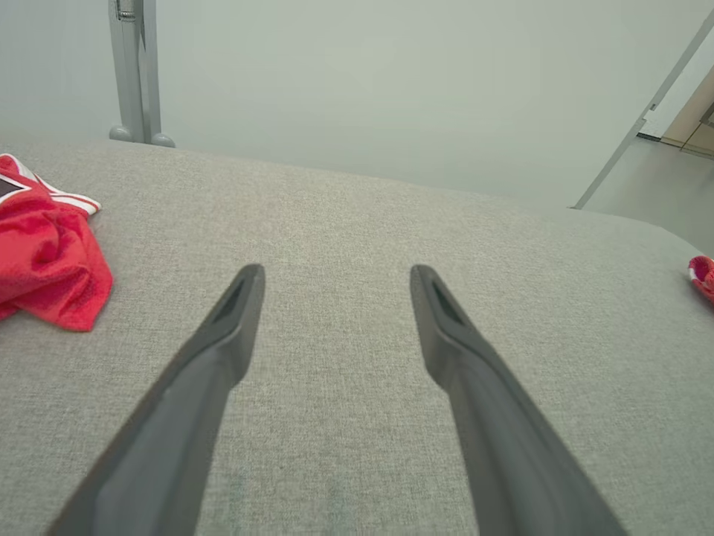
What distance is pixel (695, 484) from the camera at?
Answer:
23.5 centimeters
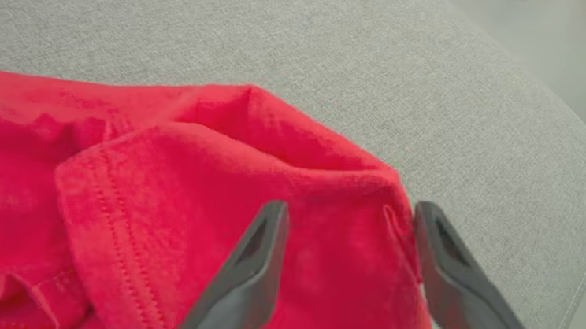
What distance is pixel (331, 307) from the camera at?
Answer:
11.6 centimeters
